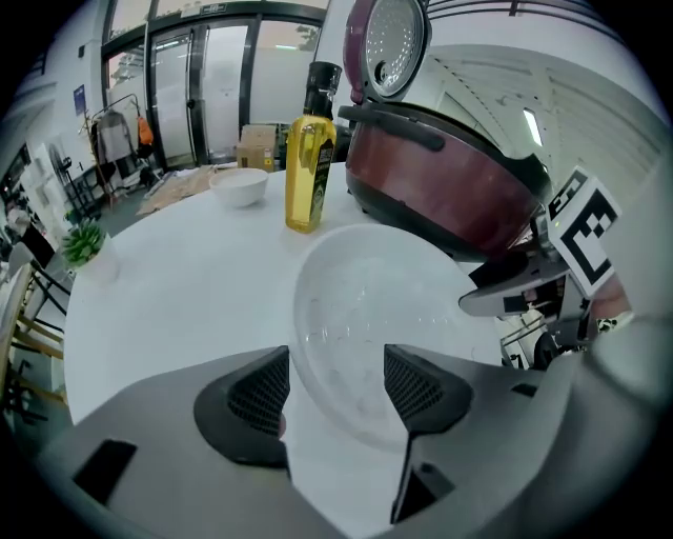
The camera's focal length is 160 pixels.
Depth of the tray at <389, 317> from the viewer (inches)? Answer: ~6.4 inches
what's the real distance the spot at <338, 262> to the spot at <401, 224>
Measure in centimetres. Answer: ~12.6 centimetres
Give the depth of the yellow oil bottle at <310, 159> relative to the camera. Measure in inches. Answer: ~5.8 inches
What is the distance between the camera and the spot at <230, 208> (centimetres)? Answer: ~23.2 centimetres
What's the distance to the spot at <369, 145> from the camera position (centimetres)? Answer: ~18.9 centimetres
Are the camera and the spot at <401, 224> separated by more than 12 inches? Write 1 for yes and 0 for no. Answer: 0
